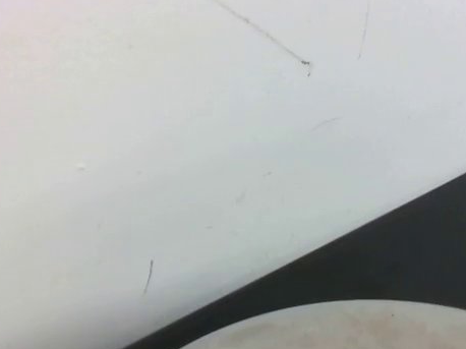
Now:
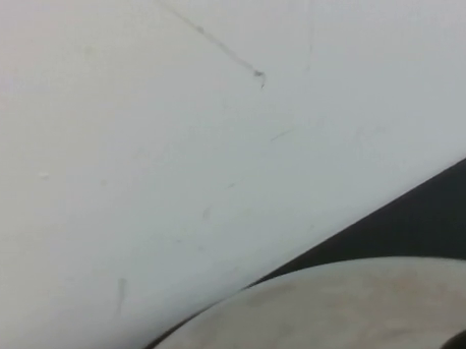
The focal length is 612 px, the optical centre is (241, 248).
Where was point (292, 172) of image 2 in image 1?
[333, 161]
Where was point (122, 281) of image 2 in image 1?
[151, 263]
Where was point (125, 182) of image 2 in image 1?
[159, 171]
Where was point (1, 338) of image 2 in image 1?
[32, 312]
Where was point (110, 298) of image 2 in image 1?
[139, 278]
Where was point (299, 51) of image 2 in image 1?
[351, 40]
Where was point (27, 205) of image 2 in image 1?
[61, 191]
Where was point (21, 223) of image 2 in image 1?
[54, 208]
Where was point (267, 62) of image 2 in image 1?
[315, 52]
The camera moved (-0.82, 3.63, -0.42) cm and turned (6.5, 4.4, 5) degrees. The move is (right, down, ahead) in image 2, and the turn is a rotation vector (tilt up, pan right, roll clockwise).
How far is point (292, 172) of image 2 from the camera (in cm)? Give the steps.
Match in image 1: (333, 161)
Lens distortion: small
Without the rotation = (333, 161) rotated by (-6.5, -4.4, -5) degrees = (280, 226)
Disparity in y = 226 - 172 = 54 px
Pixels from centre = 226 - 248 = -22 px
Depth = (focal length × move down - pixels from centre × move ahead) / disparity = (612 × 3.63 - (-22) × (-0.42)) / 54 = (2221.56 - 9.24) / 54 = 2212.32 / 54 = 41.0 cm
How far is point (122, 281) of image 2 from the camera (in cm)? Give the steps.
Match in image 1: (151, 263)
Lens distortion: small
Without the rotation = (151, 263) rotated by (-6.5, -4.4, -5) degrees = (106, 344)
Disparity in y = 344 - 281 = 63 px
Pixels from centre = 344 - 248 = 96 px
Depth = (focal length × move down - pixels from centre × move ahead) / disparity = (612 × 3.63 - 96 × (-0.42)) / 63 = (2221.56 - (-40.32)) / 63 = 2261.88 / 63 = 35.9 cm
